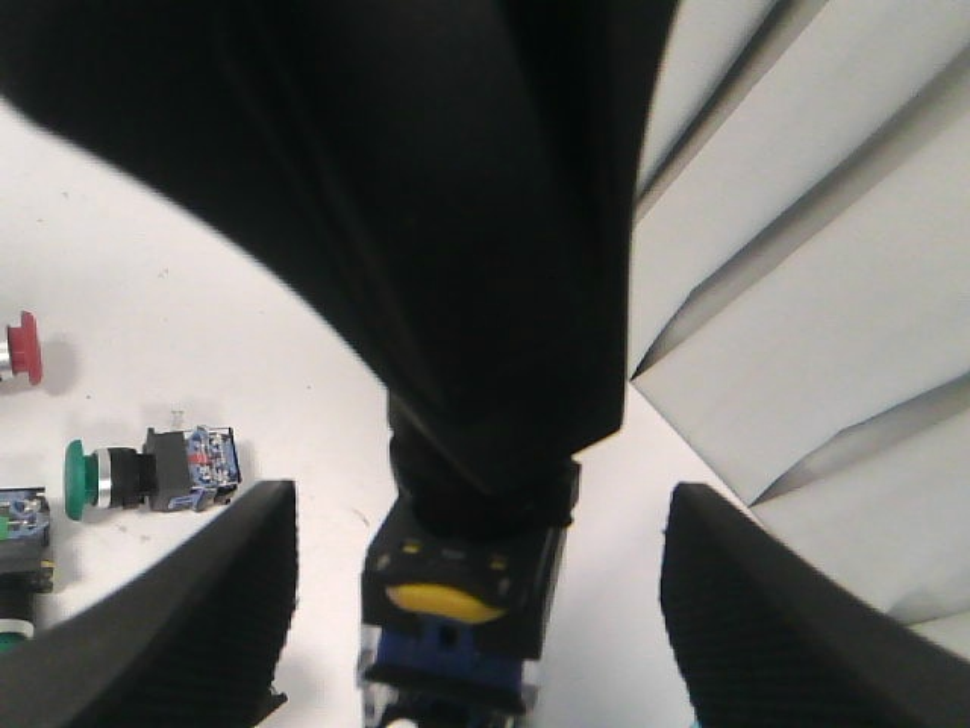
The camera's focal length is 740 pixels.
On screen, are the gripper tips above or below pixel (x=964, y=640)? above
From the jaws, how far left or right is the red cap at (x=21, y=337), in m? 0.23 meters left
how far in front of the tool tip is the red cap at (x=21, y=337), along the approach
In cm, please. 25 centimeters
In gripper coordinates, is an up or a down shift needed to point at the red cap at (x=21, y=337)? down
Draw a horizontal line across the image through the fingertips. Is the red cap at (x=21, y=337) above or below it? above
